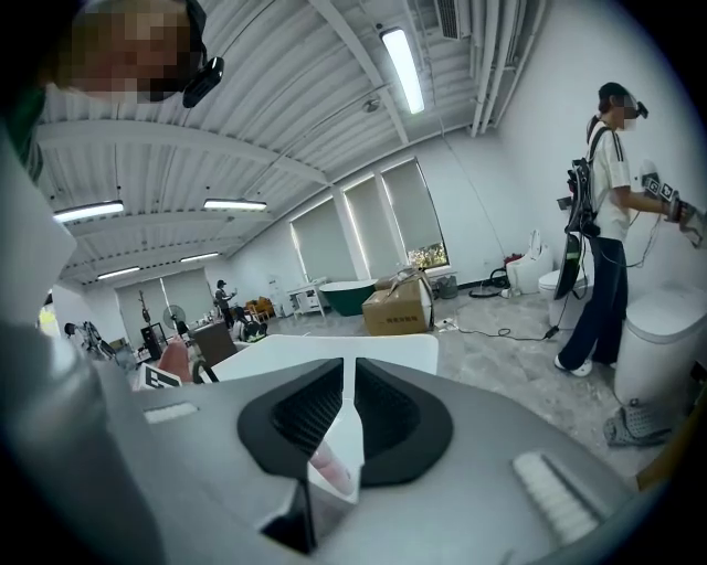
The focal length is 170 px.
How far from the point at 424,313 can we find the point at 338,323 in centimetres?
163.9

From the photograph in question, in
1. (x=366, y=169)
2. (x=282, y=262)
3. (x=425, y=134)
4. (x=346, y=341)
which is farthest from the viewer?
(x=282, y=262)

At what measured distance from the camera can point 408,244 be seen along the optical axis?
3.01 meters

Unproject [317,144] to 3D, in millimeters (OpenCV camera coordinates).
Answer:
(-445, -1980, 2105)

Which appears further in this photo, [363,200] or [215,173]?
[363,200]

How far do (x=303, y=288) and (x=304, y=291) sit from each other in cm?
7.8

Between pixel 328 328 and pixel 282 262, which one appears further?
pixel 282 262

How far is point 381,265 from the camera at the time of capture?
3.31 m

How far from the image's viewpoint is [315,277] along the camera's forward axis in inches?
162.37

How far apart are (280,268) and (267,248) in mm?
701

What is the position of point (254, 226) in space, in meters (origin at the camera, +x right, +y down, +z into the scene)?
(-2.603, -1.366, 4.241)

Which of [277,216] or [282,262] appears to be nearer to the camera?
[277,216]

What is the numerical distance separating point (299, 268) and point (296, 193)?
5.964 feet

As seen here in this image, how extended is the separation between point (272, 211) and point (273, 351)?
3.64m

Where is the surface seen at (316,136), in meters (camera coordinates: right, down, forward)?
(-0.433, -1.968, 1.929)

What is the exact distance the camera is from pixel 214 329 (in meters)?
1.84

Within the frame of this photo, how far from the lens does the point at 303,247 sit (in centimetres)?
410.2

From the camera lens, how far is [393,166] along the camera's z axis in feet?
9.06

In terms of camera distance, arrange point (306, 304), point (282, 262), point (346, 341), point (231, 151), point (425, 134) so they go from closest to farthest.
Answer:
point (346, 341) < point (231, 151) < point (425, 134) < point (306, 304) < point (282, 262)

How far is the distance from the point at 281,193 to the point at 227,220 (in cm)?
123.2

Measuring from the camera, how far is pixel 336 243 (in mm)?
3636

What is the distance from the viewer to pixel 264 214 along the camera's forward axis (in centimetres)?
369.2

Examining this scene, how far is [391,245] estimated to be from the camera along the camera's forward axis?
3.12 metres
